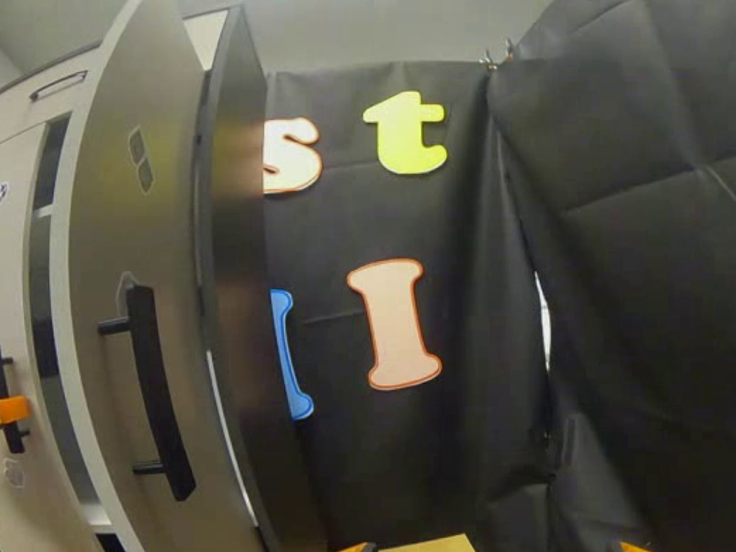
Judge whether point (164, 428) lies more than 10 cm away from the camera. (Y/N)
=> Y
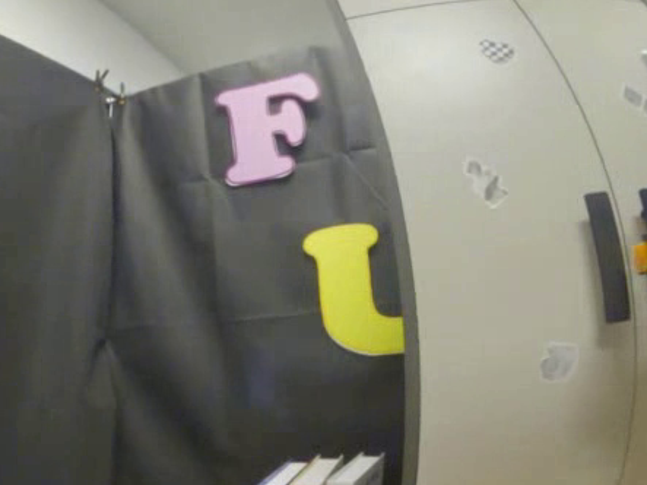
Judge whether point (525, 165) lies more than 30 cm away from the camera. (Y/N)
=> Y
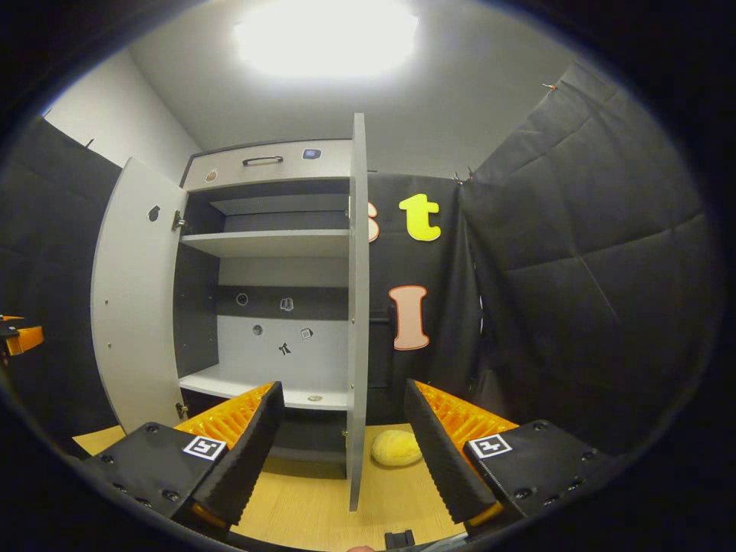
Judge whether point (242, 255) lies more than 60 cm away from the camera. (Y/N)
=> Y
